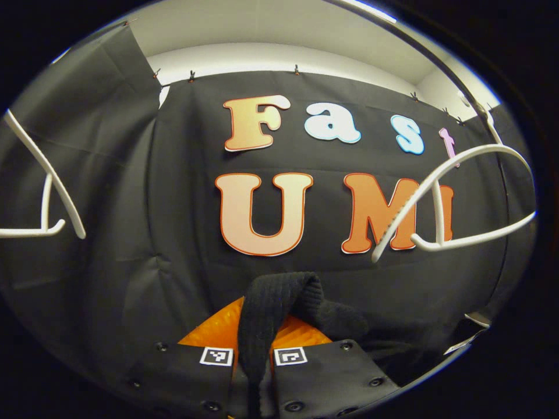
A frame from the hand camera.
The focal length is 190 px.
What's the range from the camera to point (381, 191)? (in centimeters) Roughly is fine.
59 cm
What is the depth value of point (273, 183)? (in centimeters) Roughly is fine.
61 cm
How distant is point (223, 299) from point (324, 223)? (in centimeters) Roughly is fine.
50 cm
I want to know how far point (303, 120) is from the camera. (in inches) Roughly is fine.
26 in
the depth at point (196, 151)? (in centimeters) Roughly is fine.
64 cm
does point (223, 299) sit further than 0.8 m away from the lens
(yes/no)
No
